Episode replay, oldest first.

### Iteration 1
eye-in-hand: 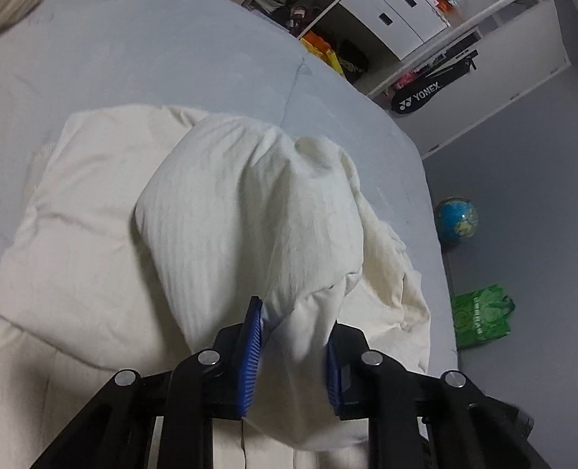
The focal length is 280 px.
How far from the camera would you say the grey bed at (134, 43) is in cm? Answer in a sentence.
The distance from the camera to the grey bed at (134, 43) is 34.1cm.
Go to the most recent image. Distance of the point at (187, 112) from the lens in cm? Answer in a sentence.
From where the picture was taken, the point at (187, 112) is about 28.9cm away.
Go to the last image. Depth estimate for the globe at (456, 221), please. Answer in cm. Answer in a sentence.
From where the picture was taken, the globe at (456, 221) is about 144.2cm away.

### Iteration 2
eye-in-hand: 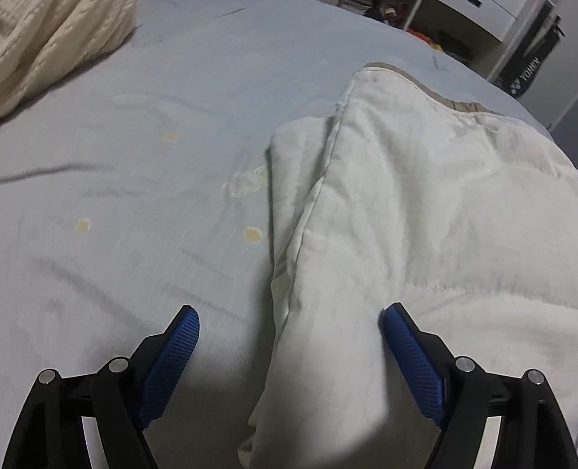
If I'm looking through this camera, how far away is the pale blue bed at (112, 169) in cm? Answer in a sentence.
The pale blue bed at (112, 169) is at a depth of 18.7cm.
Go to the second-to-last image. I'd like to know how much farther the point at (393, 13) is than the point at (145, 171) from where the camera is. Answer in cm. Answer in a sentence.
Seen from the camera, the point at (393, 13) lies further off than the point at (145, 171) by about 80.8cm.
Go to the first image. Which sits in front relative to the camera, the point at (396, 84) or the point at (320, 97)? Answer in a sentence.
Depth-wise, of the point at (396, 84) and the point at (320, 97), the nearer is the point at (320, 97).
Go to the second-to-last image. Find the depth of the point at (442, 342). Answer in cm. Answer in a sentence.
From where the picture was taken, the point at (442, 342) is about 54.6cm away.
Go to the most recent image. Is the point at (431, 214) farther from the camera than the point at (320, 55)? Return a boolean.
false
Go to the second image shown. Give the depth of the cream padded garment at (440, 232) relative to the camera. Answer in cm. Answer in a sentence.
The camera sees the cream padded garment at (440, 232) at a depth of 13.6cm.
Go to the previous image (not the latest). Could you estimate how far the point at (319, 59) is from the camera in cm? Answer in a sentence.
The depth of the point at (319, 59) is 82.1cm.
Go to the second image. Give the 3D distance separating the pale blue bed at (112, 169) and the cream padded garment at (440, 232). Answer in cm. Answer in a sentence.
Measured in 3D, the distance from the pale blue bed at (112, 169) to the cream padded garment at (440, 232) is 23.8cm.
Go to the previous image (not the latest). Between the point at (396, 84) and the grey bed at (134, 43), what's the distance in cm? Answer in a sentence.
In the real scene, the point at (396, 84) and the grey bed at (134, 43) are separated by 184.8cm, point to point.
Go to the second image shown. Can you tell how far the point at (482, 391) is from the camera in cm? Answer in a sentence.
Seen from the camera, the point at (482, 391) lies at a depth of 5.2cm.
